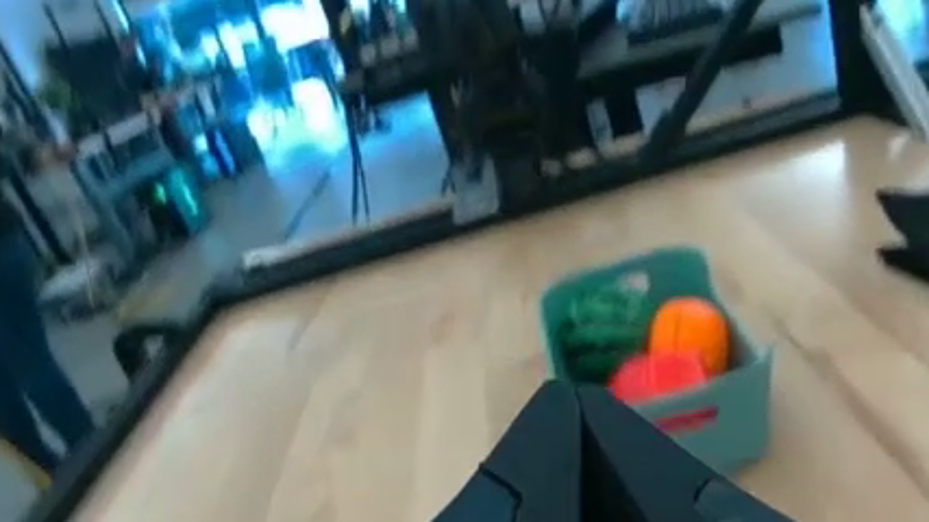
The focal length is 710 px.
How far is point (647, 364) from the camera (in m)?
0.34
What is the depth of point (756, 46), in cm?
100.2
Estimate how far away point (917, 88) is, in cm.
65.2
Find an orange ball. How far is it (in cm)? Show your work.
Location: (692, 322)
Edges: (653, 318), (729, 345)
Size in pixels = sqrt((729 - 653)^2 + (345 - 318)^2) = 81 px
Real size ≈ 4.2 cm
Distance from the camera = focal length * real size / size in pixels = 710 * 4.2 / 81 = 36.8 cm
